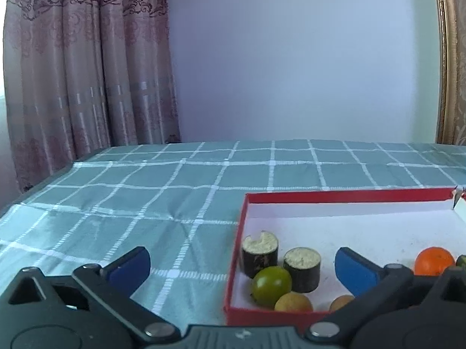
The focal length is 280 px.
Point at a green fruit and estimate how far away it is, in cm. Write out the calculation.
Pixel: (272, 281)
Endpoints: (255, 301), (286, 269)
Size in pixels = √((286 - 255)² + (301 - 269)²) = 45 px
Real size ≈ 3.7 cm
Distance = focal length × real size / size in pixels = 280 × 3.7 / 45 = 23.0 cm
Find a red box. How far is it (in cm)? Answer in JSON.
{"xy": [408, 220], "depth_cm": 32.2}
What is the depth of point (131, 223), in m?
0.36
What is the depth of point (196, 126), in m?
1.38
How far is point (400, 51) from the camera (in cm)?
90.4
